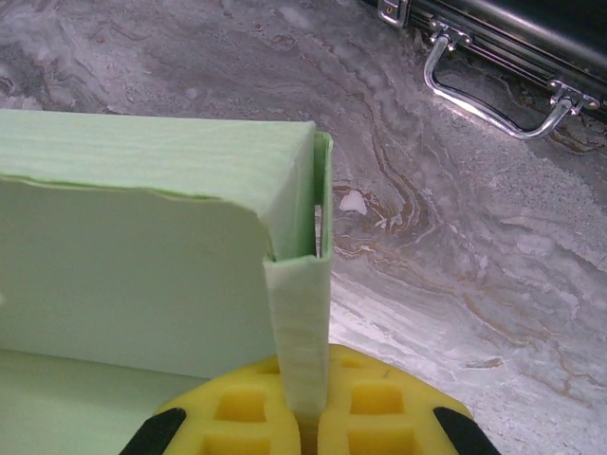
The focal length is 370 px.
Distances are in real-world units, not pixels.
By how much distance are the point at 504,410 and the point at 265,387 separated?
0.816 feet

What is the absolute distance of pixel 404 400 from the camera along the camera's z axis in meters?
0.066

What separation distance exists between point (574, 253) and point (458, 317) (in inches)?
3.63

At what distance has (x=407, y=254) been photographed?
0.279m

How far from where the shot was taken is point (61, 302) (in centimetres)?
12.9

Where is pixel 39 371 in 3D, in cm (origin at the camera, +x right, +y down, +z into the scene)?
(-10.3, 5.5, 14.2)

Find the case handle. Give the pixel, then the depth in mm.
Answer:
(492,84), 288 mm

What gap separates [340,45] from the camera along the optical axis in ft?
1.040

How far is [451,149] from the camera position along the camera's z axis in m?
0.286

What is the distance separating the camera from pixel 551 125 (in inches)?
10.07

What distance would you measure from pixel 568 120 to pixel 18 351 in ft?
1.181

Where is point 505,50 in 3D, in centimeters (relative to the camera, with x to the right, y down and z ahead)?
(14.0, -12.4, 25.6)

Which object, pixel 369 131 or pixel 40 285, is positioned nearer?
pixel 40 285

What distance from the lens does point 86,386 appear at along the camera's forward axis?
13.8 centimetres

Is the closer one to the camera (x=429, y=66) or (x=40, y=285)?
(x=40, y=285)

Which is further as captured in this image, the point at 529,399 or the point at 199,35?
the point at 199,35

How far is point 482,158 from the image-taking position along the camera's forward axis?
0.281 meters

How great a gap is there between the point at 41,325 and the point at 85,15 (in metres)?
0.367
